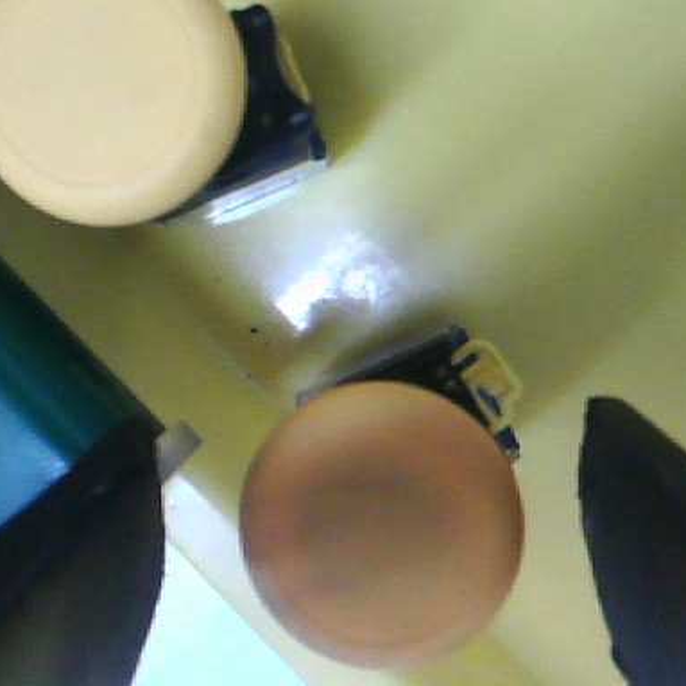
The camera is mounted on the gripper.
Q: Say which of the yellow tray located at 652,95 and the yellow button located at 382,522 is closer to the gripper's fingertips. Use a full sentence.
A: Of the yellow tray located at 652,95 and the yellow button located at 382,522, the manipulator's fingertips sit nearer to the yellow button.
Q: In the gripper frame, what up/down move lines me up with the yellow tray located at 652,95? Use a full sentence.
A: The up/down move of the end effector in its own frame that lines it up with the yellow tray located at 652,95 is 0.033 m up.
